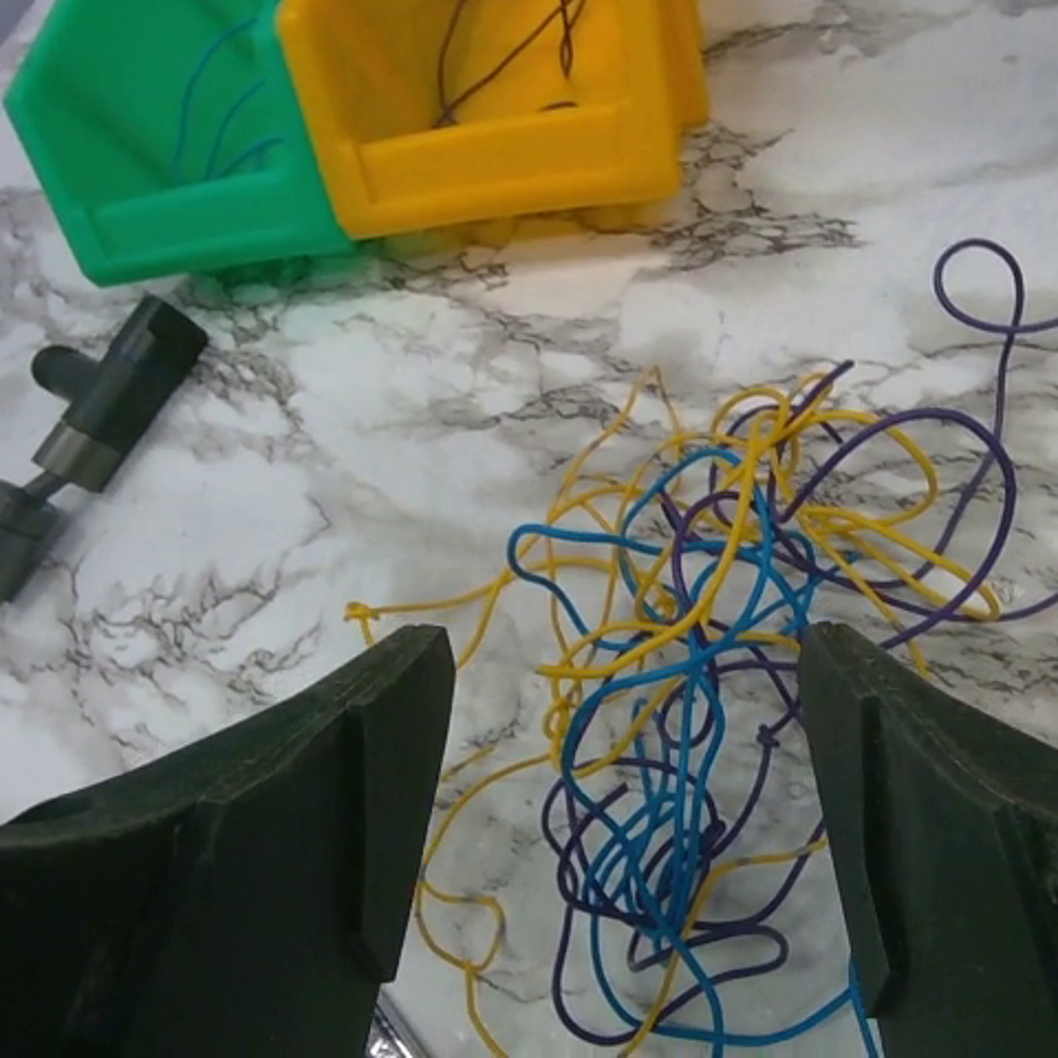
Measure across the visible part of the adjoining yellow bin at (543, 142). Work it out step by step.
True size ≈ 13.1 cm
Opposite edges: (307, 119), (699, 119)
Apparent size = 699 - 307 = 392 px
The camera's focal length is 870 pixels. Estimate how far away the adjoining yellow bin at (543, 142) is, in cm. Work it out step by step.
Distance from the camera = focal length · true size / apparent size = 870 · 13.1 / 392 = 29.1 cm
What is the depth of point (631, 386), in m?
0.270
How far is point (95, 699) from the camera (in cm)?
28.7
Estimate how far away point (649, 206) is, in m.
0.298
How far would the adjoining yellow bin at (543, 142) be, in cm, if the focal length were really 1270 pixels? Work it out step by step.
Distance from the camera = focal length · true size / apparent size = 1270 · 13.1 / 392 = 42.4 cm
